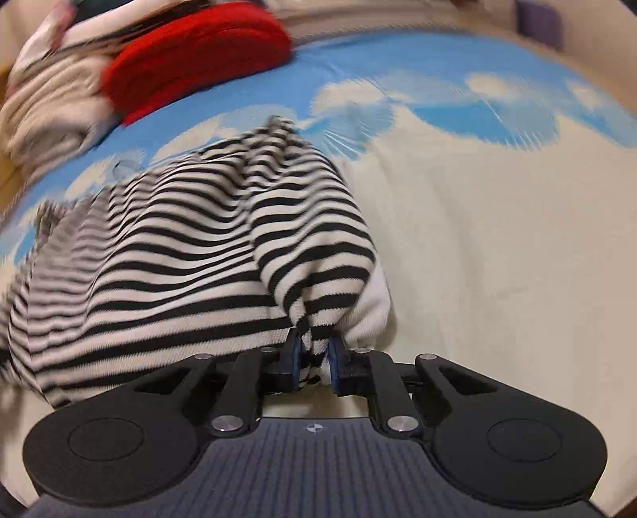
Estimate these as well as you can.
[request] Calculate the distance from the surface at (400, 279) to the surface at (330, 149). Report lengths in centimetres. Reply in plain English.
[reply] It comes to 21.1 cm.
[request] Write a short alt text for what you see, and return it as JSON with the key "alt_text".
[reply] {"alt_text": "A robot gripper holding a striped piece of fabric over a bed, with folded textiles stacked behind it"}
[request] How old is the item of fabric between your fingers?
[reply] Can't tell from the photo.
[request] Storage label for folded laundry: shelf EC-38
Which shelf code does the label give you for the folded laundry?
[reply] EC-38
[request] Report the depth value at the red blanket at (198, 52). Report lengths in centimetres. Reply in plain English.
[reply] I'd say 61.9 cm.
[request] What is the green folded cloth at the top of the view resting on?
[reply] The folded cloth there is red, not green, and it lies on a blue and cream sheet beside other folded textiles.
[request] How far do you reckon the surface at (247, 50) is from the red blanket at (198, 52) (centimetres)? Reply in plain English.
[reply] 13.9 cm or so.
